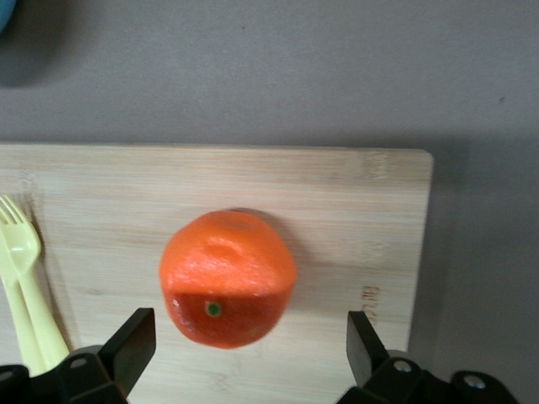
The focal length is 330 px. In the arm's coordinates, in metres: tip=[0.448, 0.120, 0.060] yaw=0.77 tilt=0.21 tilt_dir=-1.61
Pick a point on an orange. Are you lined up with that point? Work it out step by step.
Orange: at (227, 268)
Spot straight below the gripper: (252, 326)
Gap right in the image: about -0.011 m
Gap up in the image: about 0.032 m
Image right, in the arm's axes = (cos(yaw), sin(yaw)) = (cos(0.77), sin(0.77)) = (0.718, 0.696)
Image up, in the arm's axes = (-sin(yaw), cos(yaw)) = (-0.696, 0.718)
Move = gap right * image right + gap up * image up = -0.011 * (0.718, 0.696) + 0.032 * (-0.696, 0.718) = (-0.030, 0.015) m
New position = tip + move = (0.448, 0.120) + (-0.030, 0.015) = (0.418, 0.135) m
Length of the move = sqrt((-0.030)^2 + 0.015^2) = 0.034 m
Lined up (within 0.02 m)? 0.034 >= 0.02, so no
